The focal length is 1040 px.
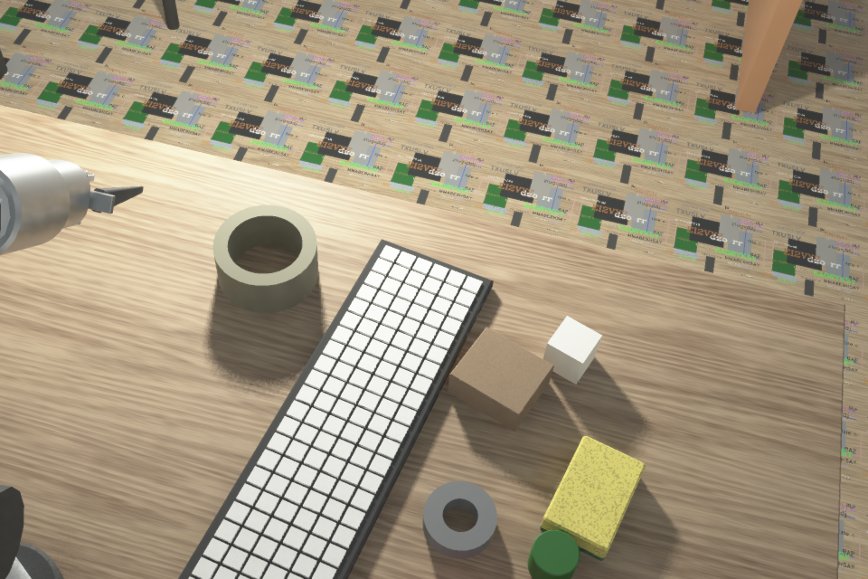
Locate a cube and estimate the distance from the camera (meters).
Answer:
(571, 349), 1.014 meters

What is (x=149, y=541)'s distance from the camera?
0.92m

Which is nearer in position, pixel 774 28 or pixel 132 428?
pixel 132 428

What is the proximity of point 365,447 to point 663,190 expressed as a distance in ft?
4.34

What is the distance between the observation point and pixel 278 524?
36.03 inches

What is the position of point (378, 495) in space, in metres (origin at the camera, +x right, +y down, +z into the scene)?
(-0.050, 0.187, 0.940)

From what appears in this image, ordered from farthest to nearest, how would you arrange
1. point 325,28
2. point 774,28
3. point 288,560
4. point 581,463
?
point 325,28 → point 774,28 → point 581,463 → point 288,560

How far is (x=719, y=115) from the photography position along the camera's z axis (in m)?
2.26

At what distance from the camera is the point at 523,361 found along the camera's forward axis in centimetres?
101.0

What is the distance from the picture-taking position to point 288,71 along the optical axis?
226.9 centimetres

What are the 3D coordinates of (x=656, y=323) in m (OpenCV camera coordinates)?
(0.234, 0.036, 1.087)

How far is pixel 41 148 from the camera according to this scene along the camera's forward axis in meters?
1.18

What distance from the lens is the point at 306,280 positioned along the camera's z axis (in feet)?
3.48

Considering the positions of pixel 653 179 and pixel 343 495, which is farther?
pixel 653 179

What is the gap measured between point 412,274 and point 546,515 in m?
0.30

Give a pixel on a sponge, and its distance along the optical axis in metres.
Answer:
(593, 497), 0.938 metres

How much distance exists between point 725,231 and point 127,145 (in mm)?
1283

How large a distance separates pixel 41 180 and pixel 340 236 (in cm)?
40.6

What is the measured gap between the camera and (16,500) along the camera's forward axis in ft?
2.47
